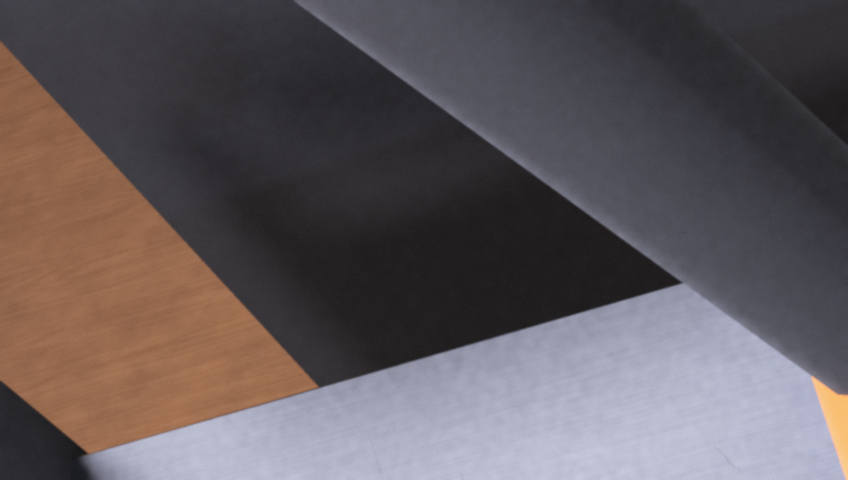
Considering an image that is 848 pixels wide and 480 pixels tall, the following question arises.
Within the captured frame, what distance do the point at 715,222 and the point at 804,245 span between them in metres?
0.033

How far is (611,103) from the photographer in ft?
1.434

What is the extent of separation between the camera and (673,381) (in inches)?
32.66

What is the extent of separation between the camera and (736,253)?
1.608 feet

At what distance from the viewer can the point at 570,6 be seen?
417 millimetres

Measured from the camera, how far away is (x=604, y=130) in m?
0.443

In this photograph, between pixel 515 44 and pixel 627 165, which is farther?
pixel 627 165

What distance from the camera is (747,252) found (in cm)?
49.1

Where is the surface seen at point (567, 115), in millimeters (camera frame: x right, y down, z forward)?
(34, -29, 436)

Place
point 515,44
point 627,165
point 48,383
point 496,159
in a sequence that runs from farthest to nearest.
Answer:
point 48,383 → point 496,159 → point 627,165 → point 515,44

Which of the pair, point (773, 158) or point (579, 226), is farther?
point (579, 226)

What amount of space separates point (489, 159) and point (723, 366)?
1.228ft

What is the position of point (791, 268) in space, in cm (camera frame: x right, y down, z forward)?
(10.0, 0.8, 50.1)

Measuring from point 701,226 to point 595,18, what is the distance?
8.0cm

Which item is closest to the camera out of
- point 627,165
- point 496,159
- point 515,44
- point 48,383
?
point 515,44

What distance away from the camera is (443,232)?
4.034 feet

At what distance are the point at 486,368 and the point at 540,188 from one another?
343 mm

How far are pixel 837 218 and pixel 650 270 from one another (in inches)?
30.94

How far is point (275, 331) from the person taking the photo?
4.297 ft

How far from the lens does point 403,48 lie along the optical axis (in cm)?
41.3

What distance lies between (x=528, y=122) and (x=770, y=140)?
0.248 ft

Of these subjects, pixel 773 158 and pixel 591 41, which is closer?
pixel 591 41

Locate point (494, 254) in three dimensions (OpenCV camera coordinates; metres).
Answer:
(0.048, 0.010, 1.255)
